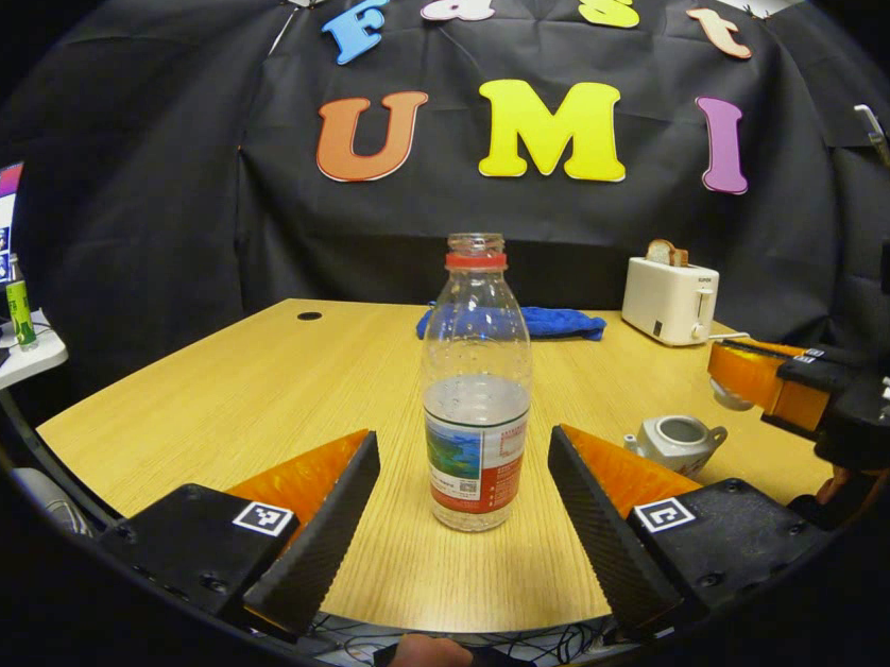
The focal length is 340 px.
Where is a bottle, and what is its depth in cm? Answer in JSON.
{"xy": [477, 386], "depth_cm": 15.0}
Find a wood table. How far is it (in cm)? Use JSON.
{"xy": [269, 386], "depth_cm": 34.8}
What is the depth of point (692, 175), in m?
0.629
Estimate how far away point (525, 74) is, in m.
0.615
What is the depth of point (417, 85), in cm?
66.2
